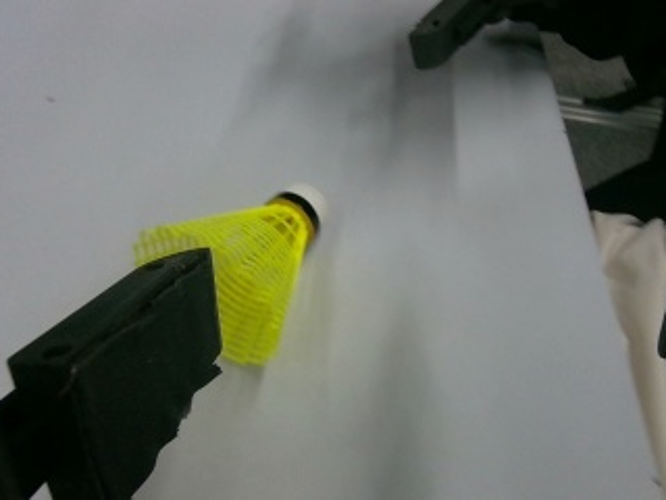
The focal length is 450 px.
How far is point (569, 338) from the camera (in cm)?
21.6
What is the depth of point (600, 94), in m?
1.235
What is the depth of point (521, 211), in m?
0.254
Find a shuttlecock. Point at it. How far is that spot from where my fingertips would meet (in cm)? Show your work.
Where the fingertips would meet: at (436, 280), depth ≈ 11.4 cm
Shuttlecock: at (238, 267), depth ≈ 17.1 cm
Ahead = object depth − fingertip depth = 17.1 − 11.4 = 5.7 cm
Right of the fingertips ≈ -7.0 cm
Down from the fingertips ≈ -0.1 cm
Total distance = √(ahead² + right² + down²) = √(5.7² + (-7.0)² + (-0.1)²) = 9.0 cm
